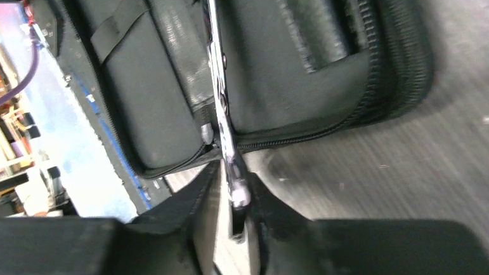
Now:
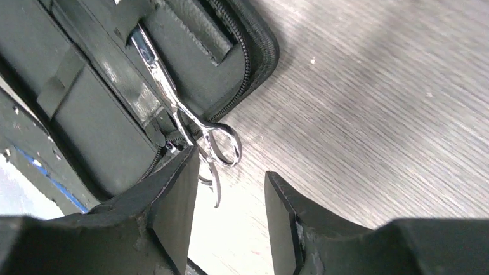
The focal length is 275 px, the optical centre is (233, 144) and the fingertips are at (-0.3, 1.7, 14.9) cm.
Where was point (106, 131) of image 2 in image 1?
[153, 97]
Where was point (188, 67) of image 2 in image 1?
[270, 57]
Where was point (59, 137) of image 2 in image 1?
[107, 86]
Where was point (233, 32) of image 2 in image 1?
[358, 30]
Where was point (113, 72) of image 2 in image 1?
[173, 31]
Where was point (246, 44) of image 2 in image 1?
[381, 61]
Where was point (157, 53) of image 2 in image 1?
[222, 28]
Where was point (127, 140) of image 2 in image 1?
[173, 116]
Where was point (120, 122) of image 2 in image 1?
[169, 92]
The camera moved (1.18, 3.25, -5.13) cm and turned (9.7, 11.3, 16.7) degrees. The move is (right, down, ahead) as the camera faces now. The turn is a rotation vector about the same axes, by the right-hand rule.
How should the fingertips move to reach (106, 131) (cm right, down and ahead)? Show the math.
In image 1: (153, 97)
Lens distortion: small
Without the rotation = (153, 97) rotated by (-9.7, -11.3, -16.7) degrees = (87, 177)
Parallax in y = 177 − 131 = 46 px
Pixels from centre = 177 − 144 = 33 px
Depth = (focal length × move down − pixels from centre × move ahead) ÷ parallax = (275 × 3.25 − 33 × (-5.13)) ÷ 46 = (893.75 − (-169.29)) ÷ 46 = 1063.04 ÷ 46 = 23.1 cm
Right of the camera = (x − centre x) × depth ÷ focal length = (106 − 233) × 23.1 ÷ 275 = -10.7 cm
Down from the camera = (y − centre y) × depth ÷ focal length = (131 − 144) × 23.1 ÷ 275 = -1.1 cm
From the fingertips = (right, down, depth) − fingertips = (-10.7, -1.1, 23.1) − (-0.3, 1.7, 14.9) = (-10.4, -2.8, 8.2) cm
Between the fingers? no
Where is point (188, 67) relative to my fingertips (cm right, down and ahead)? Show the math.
In image 1: (270, 57)
Lens distortion: small
Without the rotation = (270, 57) rotated by (-9.7, -11.3, -16.7) degrees = (197, 107)
Parallax in y = 107 − 67 = 40 px
Pixels from centre = 107 − 144 = -37 px
Depth = (focal length × move down − pixels from centre × move ahead) ÷ parallax = (275 × 3.25 − (-37) × (-5.13)) ÷ 40 = (893.75 − 189.81) ÷ 40 = 703.94 ÷ 40 = 17.6 cm
Right of the camera = (x − centre x) × depth ÷ focal length = (188 − 233) × 17.6 ÷ 275 = -2.9 cm
Down from the camera = (y − centre y) × depth ÷ focal length = (67 − 144) × 17.6 ÷ 275 = -4.9 cm
From the fingertips = (right, down, depth) − fingertips = (-2.9, -4.9, 17.6) − (-0.3, 1.7, 14.9) = (-2.6, -6.6, 2.7) cm
Between the fingers? no
